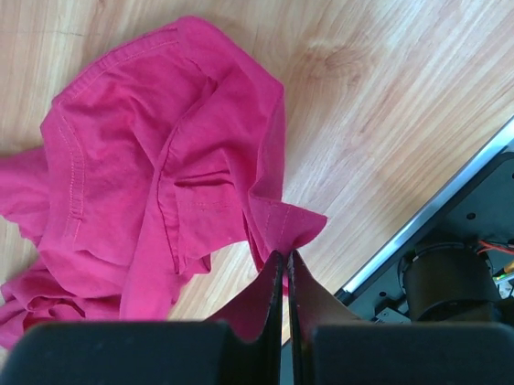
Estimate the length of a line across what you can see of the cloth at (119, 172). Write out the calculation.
Physical size ≈ 18.0 cm
Opposite edges: (72, 82), (180, 289)
Size in pixels = √((180 - 72)² + (289 - 82)²) = 233 px
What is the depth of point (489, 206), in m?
0.253
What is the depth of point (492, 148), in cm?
23.6
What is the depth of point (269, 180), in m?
0.170
